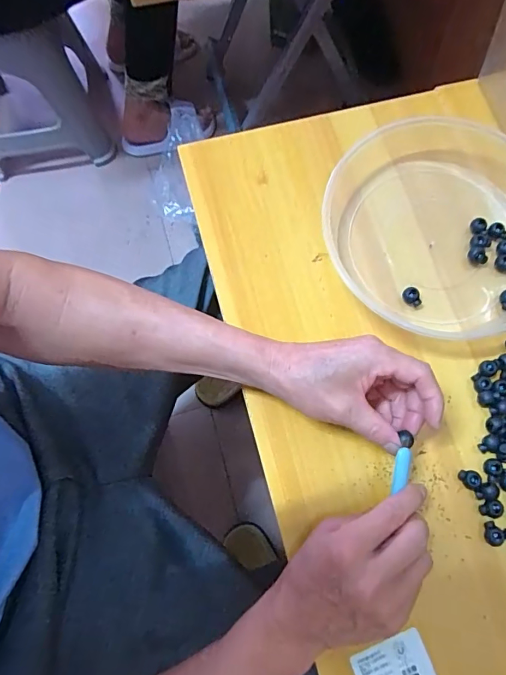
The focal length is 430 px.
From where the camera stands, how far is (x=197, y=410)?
2.955 ft

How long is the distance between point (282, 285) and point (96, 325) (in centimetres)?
17.3

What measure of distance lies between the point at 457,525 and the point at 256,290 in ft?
0.925

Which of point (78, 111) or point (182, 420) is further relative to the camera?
point (78, 111)

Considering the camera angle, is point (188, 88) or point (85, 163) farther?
point (188, 88)

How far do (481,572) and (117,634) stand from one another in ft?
1.183

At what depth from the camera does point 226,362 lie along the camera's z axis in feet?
1.158

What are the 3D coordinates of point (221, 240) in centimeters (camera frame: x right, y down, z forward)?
(-3.0, -9.7, 45.1)

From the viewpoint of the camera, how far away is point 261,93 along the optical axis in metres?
1.088

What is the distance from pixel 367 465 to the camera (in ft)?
1.187

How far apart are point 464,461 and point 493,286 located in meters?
0.174

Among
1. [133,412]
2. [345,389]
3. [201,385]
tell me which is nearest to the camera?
[345,389]

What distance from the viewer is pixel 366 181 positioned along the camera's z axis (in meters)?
0.463

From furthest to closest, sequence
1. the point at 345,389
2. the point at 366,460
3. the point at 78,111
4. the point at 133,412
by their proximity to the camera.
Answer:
1. the point at 78,111
2. the point at 133,412
3. the point at 366,460
4. the point at 345,389

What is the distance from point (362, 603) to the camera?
26.1 cm

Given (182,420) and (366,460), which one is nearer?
(366,460)

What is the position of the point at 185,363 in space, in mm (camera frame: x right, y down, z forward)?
(-55, 24, 365)

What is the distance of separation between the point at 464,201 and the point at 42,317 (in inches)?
16.19

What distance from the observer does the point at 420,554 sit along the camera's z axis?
0.280 meters

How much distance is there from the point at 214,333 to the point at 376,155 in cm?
26.3

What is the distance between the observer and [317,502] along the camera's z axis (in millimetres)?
355

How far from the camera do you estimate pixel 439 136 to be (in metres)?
0.451

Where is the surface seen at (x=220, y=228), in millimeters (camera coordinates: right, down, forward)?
(-30, -109, 453)
